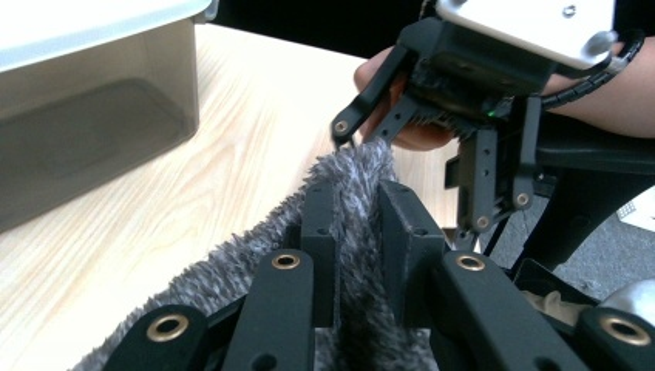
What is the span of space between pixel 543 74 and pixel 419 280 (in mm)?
111

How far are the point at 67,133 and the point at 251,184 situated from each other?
0.433 ft

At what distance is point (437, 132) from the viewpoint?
19.6cm

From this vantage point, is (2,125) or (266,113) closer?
(2,125)

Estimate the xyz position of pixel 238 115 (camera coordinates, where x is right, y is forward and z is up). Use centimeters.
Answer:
(-9.2, 34.6, 7.3)

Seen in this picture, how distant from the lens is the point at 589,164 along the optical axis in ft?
1.022

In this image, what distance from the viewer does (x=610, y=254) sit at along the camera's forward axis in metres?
1.159

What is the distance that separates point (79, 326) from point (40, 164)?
10.8 centimetres

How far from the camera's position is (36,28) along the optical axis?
168 mm

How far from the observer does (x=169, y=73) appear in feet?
0.827

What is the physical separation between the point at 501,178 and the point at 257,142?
22.5 cm

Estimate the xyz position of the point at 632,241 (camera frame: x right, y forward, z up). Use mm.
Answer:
(1107, 1209, -203)

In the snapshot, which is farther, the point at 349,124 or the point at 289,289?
the point at 349,124

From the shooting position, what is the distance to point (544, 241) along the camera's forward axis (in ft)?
1.547

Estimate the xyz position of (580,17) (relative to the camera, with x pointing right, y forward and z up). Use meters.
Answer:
(0.085, 0.112, 0.057)

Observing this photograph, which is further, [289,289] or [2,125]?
[2,125]

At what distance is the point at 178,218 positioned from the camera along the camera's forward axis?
0.856 feet

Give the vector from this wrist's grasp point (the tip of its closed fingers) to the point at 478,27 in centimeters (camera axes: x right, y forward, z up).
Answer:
(4.6, 0.9, 6.6)

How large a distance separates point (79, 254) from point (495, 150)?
0.889 ft

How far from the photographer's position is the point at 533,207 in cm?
125.1

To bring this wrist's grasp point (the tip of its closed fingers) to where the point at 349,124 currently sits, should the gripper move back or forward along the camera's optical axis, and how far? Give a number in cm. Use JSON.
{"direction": "forward", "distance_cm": 4.6}

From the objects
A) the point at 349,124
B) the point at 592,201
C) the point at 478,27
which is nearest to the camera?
the point at 478,27

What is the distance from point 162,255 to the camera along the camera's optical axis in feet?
0.788

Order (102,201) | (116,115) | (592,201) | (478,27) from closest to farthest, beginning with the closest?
(478,27) < (116,115) < (102,201) < (592,201)

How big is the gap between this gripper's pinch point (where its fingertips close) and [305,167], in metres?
0.203

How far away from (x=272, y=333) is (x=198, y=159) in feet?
0.908

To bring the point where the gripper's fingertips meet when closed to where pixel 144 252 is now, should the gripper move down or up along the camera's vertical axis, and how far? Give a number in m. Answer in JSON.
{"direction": "down", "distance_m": 0.040}
